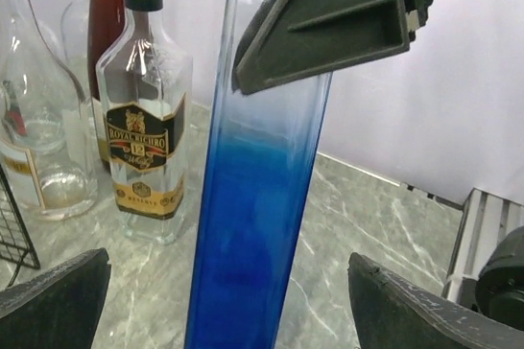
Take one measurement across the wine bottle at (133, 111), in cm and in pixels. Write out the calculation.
True size ≈ 6.9 cm
Edges: (103, 111), (185, 111)
Size in the image = 185 − 103 = 82 px
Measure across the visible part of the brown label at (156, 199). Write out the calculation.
True size ≈ 6.6 cm
Edges: (117, 203), (182, 197)
Size in the image = √((182 − 117)² + (203 − 197)²) = 65 px
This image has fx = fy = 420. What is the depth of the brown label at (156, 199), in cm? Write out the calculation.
Depth = focal length × true size / size in the image = 420 × 6.6 / 65 = 42.6 cm
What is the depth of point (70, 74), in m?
0.41
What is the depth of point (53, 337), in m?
0.11
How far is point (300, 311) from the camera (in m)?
0.41
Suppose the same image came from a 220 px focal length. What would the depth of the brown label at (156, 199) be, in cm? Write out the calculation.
Depth = focal length × true size / size in the image = 220 × 6.6 / 65 = 22.3 cm
